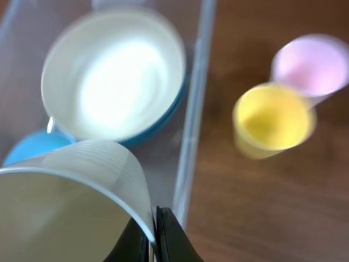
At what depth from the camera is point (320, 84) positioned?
12.22 inches

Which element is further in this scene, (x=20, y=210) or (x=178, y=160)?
(x=178, y=160)

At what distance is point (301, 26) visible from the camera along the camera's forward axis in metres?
0.40

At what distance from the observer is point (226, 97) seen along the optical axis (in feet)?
1.22

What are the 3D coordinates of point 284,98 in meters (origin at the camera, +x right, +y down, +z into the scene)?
(0.126, -0.037, 0.279)

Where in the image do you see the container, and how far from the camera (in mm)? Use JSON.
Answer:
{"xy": [196, 109], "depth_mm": 369}

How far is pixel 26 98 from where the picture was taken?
42.1 cm

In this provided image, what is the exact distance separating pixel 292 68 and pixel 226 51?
0.370 feet

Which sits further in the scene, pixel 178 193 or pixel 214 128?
pixel 214 128

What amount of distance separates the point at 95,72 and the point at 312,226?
366 millimetres

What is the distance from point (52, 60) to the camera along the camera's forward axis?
0.33 m

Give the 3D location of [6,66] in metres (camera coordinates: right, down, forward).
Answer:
(-0.343, -0.132, 0.457)

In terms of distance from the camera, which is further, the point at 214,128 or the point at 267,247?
the point at 214,128

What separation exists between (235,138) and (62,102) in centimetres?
25.8

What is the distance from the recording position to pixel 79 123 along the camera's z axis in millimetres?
338

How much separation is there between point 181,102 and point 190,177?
0.12 m

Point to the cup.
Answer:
(52,204)

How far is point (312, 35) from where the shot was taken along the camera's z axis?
0.39 meters

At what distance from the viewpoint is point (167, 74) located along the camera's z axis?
33.7cm
